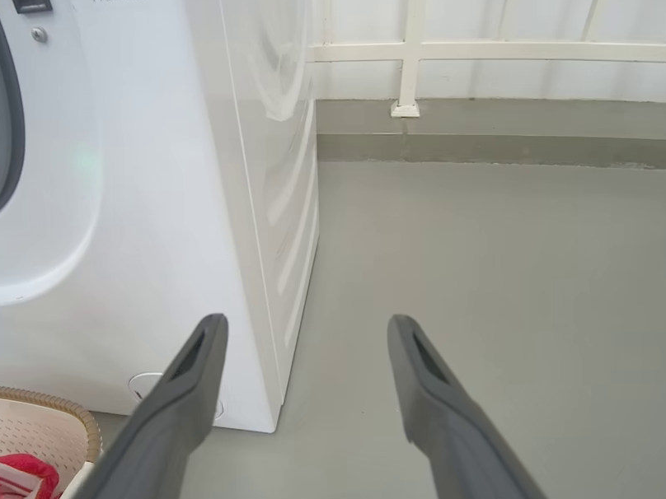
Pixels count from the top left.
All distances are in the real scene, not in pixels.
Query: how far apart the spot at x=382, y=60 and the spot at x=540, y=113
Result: 44.2cm.
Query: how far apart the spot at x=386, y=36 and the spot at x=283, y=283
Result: 89.5cm.
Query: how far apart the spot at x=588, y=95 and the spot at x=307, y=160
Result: 102.5cm.
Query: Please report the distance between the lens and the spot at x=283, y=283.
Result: 47.6cm.
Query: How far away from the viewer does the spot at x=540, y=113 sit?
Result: 116.1cm.
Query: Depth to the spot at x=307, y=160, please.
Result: 61.3cm.
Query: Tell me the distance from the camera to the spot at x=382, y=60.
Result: 114.8cm.
